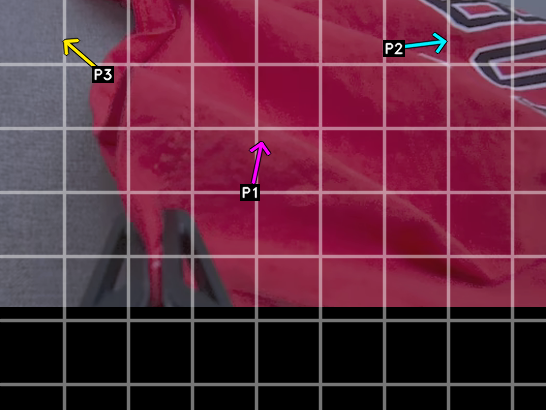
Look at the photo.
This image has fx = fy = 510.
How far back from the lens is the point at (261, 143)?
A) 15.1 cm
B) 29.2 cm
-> A)
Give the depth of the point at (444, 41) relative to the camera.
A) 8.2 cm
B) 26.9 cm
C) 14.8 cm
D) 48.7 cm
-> B)
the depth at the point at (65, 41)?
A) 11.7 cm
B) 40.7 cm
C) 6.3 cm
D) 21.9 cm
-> D)
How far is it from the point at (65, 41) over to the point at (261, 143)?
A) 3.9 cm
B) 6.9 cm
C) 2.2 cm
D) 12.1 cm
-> D)
